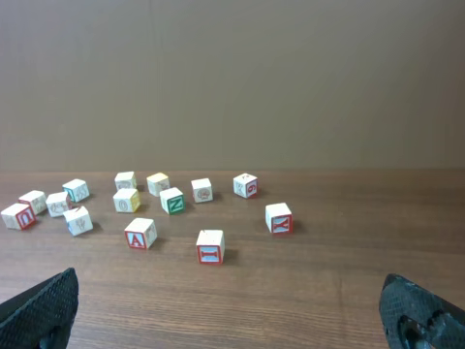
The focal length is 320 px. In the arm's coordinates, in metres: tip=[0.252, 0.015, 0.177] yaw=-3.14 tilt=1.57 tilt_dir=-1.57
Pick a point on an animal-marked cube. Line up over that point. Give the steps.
Animal-marked cube: pixel (209, 243)
Where the gripper would land: below the image
Gap right in the image ≈ -0.035 m
Gap up in the image ≈ 0.236 m
Image right, in the arm's axes = (cos(yaw), sin(yaw)) = (cos(-3.14), sin(-3.14)) = (-1.000, -0.002)
Image up, in the arm's axes = (-sin(yaw), cos(yaw)) = (0.002, -1.000)
Move = gap right · image right + gap up · image up = -0.035 · (-1.000, -0.002) + 0.236 · (0.002, -1.000) = (0.035, -0.236) m
Goal = tip + move = (0.252, 0.015) + (0.035, -0.236) = (0.287, -0.221) m
Distance to move = √(0.035² + (-0.236)²) = 0.239 m
Lined up before the move (within 0.02 m)? 0.239 ≥ 0.02, so no
